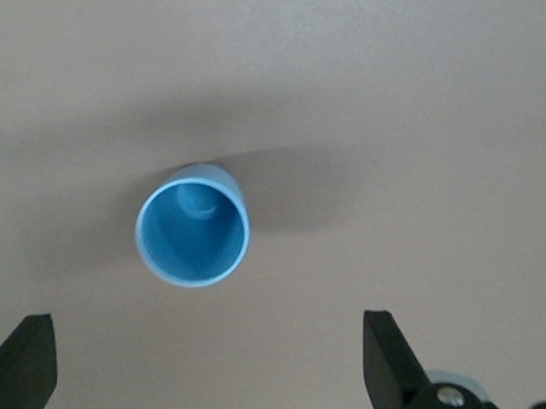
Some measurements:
**Question:** gap between jaw tips and the cup at (193, 223)? (in m)
**Answer:** 0.297 m

